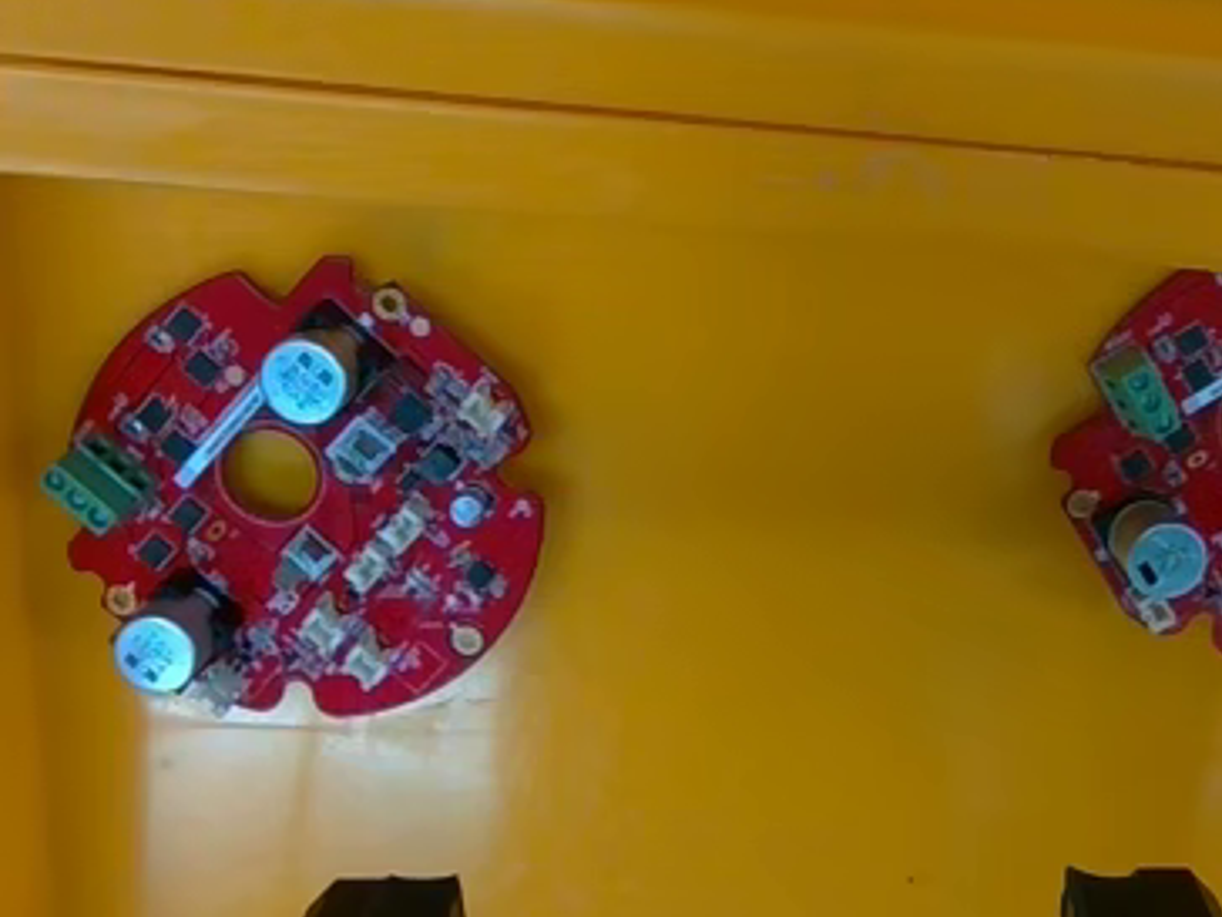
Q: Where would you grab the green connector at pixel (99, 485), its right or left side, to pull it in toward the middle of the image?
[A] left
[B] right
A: B
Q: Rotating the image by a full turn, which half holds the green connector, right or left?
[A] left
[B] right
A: A
